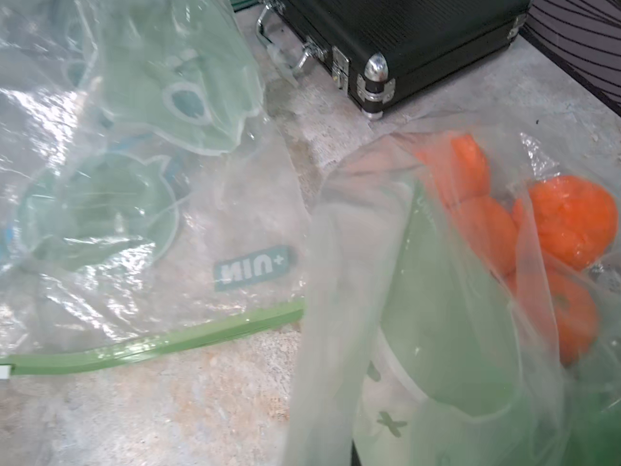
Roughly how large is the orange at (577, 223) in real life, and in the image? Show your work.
Physical size ≈ 6.4 cm
Edge pixels: (566, 175), (587, 265)
Size in the image = √((587 − 566)² + (265 − 175)²) = 92 px
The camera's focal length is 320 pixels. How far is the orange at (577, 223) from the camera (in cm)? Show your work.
Distance from the camera = focal length × physical size ÷ size in the image = 320 × 6.4 ÷ 92 = 22.3 cm
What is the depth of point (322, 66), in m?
0.376
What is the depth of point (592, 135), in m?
0.335
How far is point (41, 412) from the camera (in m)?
0.235
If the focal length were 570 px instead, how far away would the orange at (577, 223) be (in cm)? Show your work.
Distance from the camera = focal length × physical size ÷ size in the image = 570 × 6.4 ÷ 92 = 39.7 cm
